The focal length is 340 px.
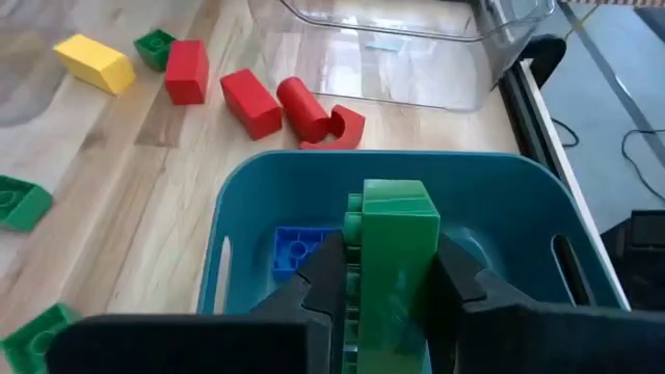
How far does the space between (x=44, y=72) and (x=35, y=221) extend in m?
0.184

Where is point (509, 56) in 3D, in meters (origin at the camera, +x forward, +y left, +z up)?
(0.333, -0.171, 0.132)

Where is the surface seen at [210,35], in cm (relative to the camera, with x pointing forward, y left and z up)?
(39.2, 14.8, 17.9)

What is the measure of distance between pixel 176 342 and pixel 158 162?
0.961ft

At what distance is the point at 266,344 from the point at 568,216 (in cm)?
21.8

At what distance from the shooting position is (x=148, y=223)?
0.260 m

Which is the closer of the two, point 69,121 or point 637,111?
point 69,121

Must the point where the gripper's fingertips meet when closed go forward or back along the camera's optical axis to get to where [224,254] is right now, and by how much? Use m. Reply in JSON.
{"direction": "forward", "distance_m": 0.073}

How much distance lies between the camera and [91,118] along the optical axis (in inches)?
12.27

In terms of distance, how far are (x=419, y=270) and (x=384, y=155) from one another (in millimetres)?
131

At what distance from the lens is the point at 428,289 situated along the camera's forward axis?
8.1 centimetres

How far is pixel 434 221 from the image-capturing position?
0.274ft

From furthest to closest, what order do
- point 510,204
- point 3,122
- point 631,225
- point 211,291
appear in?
point 631,225 > point 3,122 > point 510,204 > point 211,291

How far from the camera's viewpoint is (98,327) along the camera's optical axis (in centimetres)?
3.5

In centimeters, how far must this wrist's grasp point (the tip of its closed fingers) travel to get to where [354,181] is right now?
11.9

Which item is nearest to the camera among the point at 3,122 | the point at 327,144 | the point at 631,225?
the point at 327,144

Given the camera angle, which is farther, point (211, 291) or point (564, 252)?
point (564, 252)

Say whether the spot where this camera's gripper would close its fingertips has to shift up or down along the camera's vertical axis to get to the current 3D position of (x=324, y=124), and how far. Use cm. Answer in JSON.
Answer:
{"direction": "up", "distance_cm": 7.6}

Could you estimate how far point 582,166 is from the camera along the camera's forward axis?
1.499 meters

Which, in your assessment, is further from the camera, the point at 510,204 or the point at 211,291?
the point at 510,204

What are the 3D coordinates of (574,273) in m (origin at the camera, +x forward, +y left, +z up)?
(0.191, -0.135, -0.048)

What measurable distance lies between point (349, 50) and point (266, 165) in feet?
0.809

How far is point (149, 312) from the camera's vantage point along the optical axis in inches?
8.87

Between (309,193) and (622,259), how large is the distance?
1.040 metres

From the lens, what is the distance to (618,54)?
201.9cm

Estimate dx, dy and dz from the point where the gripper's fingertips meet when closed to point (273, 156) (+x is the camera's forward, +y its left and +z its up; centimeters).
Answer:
(9.3, 4.8, 3.8)

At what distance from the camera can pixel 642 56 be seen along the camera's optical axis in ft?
6.641
